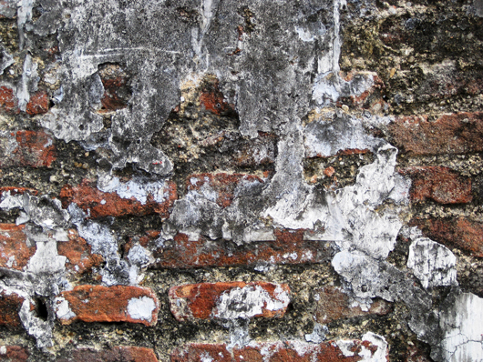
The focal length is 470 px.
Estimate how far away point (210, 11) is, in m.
0.593
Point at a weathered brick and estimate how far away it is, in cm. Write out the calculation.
Pixel: (241, 254)
Edge pixels: (154, 256), (327, 248)
Size in the image = sqrt((327 - 154)^2 + (256 - 248)^2) = 173 px
Real size: about 22.5 cm
Distance = focal length * real size / size in the image = 470 * 22.5 / 173 = 61.1 cm
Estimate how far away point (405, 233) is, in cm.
59.7
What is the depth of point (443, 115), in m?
0.587
